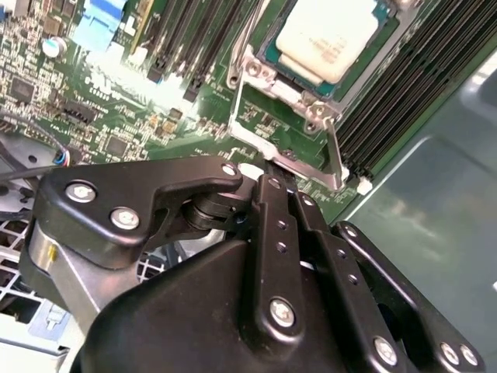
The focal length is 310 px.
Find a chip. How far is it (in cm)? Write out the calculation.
Position in the image: (21, 89)
Edges: (18, 100), (24, 81)
Apparent size = sqrt((24 - 18)**2 + (100 - 81)**2) = 20 px
Actual size ~ 1.2 cm
Distance = focal length * actual size / apparent size = 310 * 1.2 / 20 = 18.6 cm
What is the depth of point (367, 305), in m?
0.076
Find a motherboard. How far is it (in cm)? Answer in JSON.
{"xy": [132, 79], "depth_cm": 17.5}
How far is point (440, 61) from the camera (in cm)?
17.5
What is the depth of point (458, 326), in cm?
13.2
